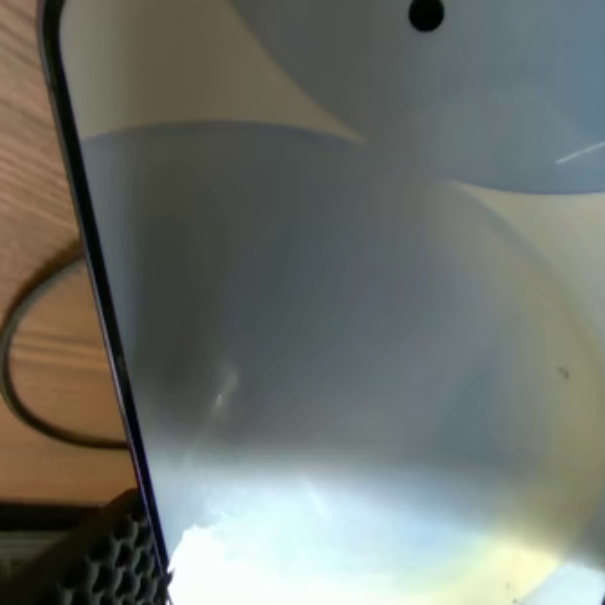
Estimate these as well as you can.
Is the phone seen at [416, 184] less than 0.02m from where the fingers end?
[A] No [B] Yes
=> A
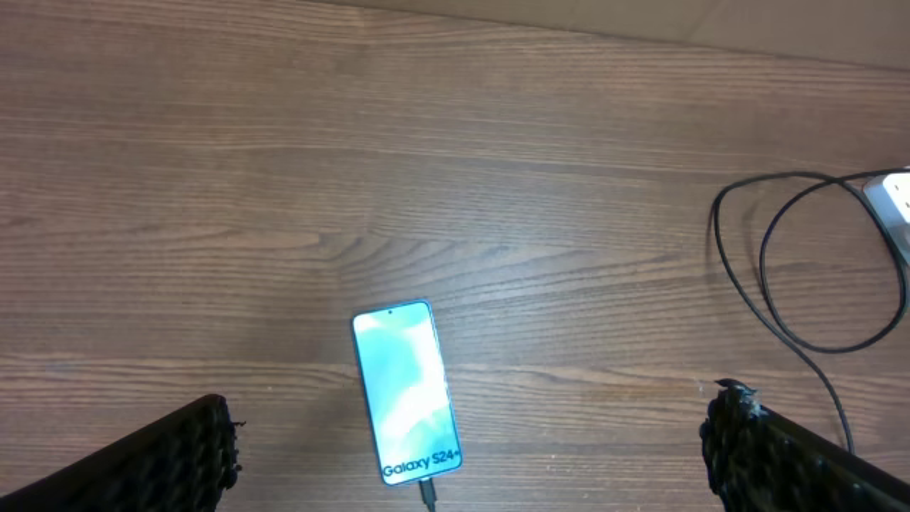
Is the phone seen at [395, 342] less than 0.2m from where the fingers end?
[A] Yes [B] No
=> B
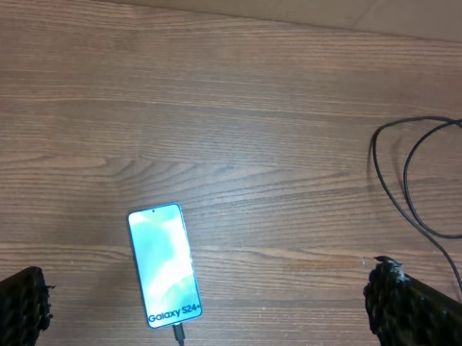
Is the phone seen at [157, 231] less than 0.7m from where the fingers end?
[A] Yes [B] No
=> A
